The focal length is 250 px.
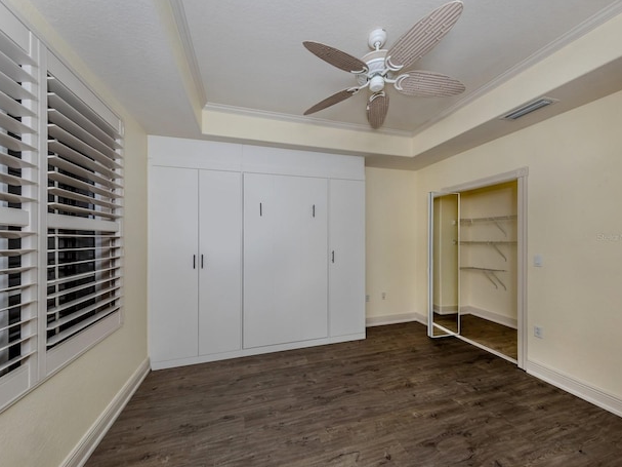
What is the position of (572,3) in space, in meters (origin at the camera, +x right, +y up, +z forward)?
(1.59, 1.39, 1.57)

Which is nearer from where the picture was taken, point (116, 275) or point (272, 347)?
point (116, 275)

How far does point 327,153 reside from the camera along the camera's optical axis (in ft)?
10.7

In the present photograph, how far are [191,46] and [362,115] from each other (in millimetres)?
1813

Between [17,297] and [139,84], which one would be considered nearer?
[17,297]

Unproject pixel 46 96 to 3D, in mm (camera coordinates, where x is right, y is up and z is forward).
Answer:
(-1371, 703, 1297)

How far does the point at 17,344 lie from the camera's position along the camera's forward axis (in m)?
1.15

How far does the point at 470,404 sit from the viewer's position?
2073mm

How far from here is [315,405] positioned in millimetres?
2066

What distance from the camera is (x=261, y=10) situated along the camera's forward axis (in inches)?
62.2

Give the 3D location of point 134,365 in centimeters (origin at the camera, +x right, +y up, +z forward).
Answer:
(-164, -123, 230)

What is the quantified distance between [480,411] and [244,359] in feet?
7.43

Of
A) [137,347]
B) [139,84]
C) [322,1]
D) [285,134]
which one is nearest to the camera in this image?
[322,1]

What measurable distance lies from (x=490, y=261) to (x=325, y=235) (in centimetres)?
289

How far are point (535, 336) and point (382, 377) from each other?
159 centimetres

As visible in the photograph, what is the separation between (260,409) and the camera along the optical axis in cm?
203

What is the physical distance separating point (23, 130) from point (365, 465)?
2.54 meters

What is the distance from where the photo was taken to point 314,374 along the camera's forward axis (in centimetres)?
254

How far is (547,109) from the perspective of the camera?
7.44 ft

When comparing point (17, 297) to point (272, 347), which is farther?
point (272, 347)

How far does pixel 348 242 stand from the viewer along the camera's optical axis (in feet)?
11.1

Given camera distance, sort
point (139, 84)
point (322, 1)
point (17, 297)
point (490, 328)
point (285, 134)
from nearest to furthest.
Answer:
point (17, 297)
point (322, 1)
point (139, 84)
point (285, 134)
point (490, 328)

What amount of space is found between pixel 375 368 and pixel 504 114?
2763 millimetres
